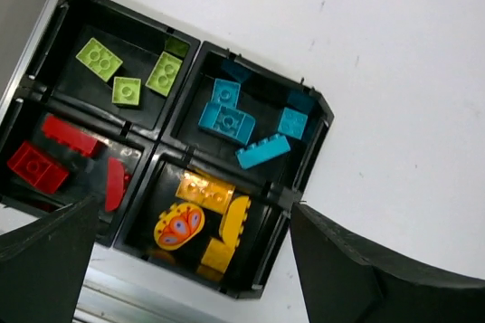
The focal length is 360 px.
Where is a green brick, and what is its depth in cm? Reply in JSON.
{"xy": [94, 55], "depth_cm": 43.0}
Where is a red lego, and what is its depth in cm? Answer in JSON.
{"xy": [30, 164], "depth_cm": 39.5}
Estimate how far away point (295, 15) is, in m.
0.47
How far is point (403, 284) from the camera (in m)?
0.06
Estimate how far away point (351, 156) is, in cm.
46.6
